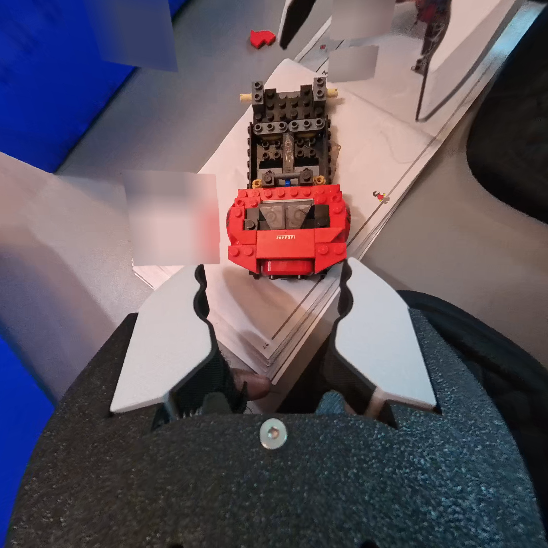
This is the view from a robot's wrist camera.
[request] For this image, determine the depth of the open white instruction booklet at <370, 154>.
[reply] approx. 15.6 centimetres
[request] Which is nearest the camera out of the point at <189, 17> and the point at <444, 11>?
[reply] the point at <444, 11>
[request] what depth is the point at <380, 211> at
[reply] approx. 15.1 centimetres
